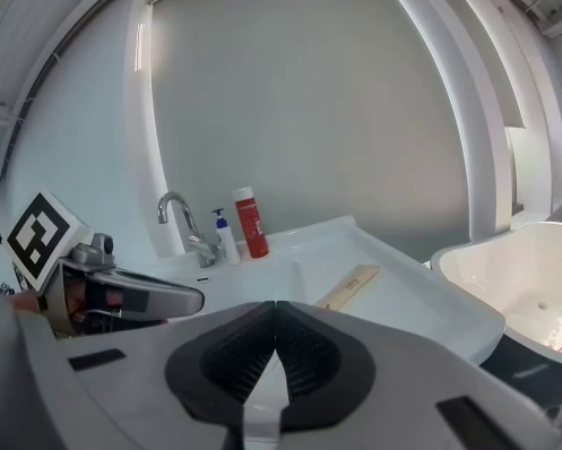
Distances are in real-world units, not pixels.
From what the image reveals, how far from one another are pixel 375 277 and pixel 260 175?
1.800 feet

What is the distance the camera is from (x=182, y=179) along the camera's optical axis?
27.14 inches

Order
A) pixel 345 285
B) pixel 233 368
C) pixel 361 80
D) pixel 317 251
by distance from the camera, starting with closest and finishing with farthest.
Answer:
pixel 233 368, pixel 345 285, pixel 317 251, pixel 361 80

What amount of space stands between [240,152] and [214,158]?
117 mm

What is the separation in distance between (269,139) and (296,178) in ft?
0.634

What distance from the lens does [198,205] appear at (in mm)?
712

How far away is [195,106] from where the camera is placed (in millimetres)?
612

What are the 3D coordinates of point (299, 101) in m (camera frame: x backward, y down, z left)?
(-0.602, -0.508, -0.076)

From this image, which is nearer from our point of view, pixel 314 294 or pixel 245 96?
pixel 314 294

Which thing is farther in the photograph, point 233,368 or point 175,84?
point 175,84

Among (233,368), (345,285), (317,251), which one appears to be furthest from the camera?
(317,251)

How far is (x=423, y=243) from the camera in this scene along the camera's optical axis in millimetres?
727

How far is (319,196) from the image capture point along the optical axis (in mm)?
688

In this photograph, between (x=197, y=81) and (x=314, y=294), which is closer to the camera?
(x=314, y=294)

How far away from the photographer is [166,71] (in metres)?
0.566

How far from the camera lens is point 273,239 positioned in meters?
0.578

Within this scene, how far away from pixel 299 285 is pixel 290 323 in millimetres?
307

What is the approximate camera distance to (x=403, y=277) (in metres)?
0.272

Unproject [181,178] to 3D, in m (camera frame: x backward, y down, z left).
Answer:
(-0.688, -0.207, 0.449)

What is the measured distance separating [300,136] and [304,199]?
0.856 ft

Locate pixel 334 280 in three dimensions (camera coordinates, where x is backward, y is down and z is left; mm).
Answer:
(-343, 118, -110)

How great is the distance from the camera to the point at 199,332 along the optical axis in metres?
0.067

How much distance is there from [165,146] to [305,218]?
0.725 meters
